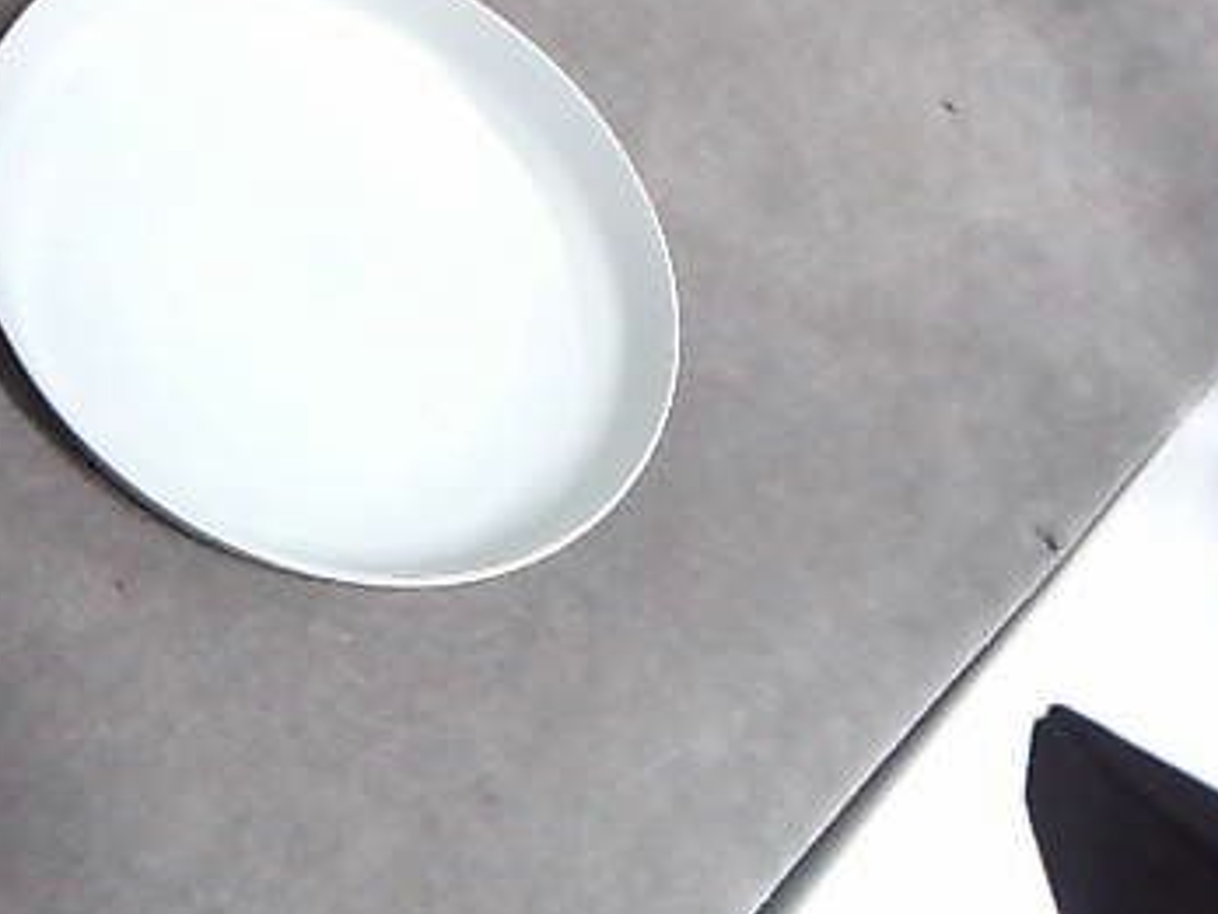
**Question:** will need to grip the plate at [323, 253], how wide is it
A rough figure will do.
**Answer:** Roughly 19 cm.

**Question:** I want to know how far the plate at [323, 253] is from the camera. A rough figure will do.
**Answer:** Roughly 40 cm.

